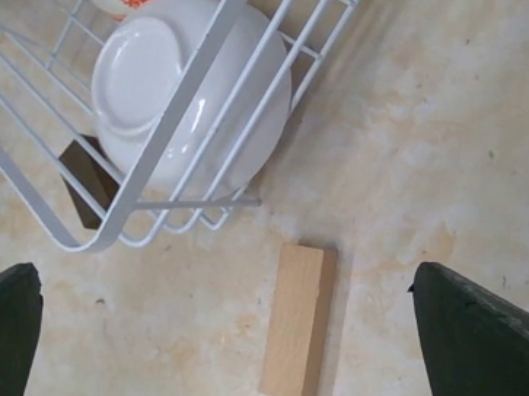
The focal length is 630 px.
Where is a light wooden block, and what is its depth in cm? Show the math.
Pixel: (300, 322)
Endpoints: (270, 320), (326, 328)
Apparent size = sqrt((326 - 270)^2 + (328 - 320)^2) = 57 px
Actual size ≈ 2.8 cm
Depth = focal length * actual size / apparent size = 630 * 2.8 / 57 = 30.9 cm
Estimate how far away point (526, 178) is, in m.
0.265
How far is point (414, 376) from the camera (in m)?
0.282
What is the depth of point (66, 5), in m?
0.475
